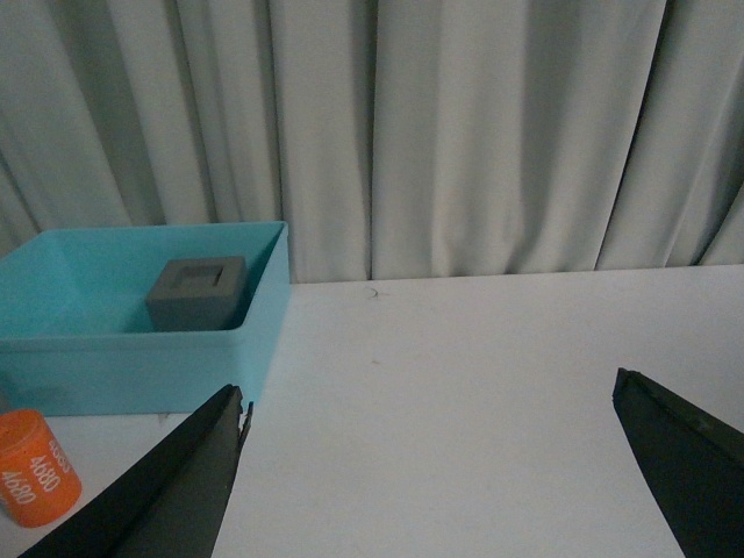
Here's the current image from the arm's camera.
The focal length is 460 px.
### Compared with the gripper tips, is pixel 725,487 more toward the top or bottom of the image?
Bottom.

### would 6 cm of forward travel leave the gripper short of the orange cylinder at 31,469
Yes.

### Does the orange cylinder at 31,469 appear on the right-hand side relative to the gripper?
No.

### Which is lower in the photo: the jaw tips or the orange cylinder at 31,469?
The orange cylinder at 31,469.

